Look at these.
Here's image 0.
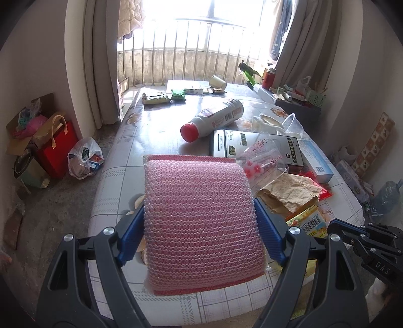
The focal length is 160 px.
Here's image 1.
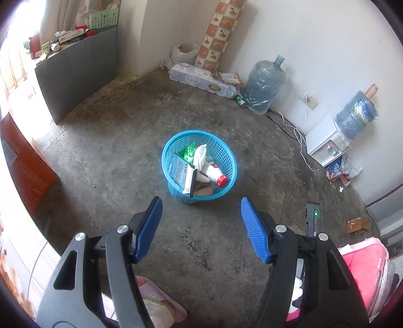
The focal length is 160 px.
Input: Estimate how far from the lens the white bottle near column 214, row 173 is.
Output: It's 50.8 centimeters away.
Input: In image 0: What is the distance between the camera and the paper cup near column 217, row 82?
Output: Estimated at 76.5 centimeters.
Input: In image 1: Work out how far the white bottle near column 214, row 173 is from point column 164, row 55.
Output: About 110.7 centimeters, straight-line.
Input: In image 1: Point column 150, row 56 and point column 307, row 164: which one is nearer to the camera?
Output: Point column 150, row 56, I think.
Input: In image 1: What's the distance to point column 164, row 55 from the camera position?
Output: 104.0 centimeters from the camera.
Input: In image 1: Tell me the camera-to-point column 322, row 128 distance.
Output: Roughly 100.6 centimeters from the viewpoint.
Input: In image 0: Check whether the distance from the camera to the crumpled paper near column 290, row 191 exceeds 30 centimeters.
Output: No
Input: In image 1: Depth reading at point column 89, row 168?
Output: Maybe 56.3 centimeters.
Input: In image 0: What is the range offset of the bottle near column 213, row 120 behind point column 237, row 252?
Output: Looks like 24.8 centimeters.
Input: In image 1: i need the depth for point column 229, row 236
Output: Close to 60.6 centimeters.
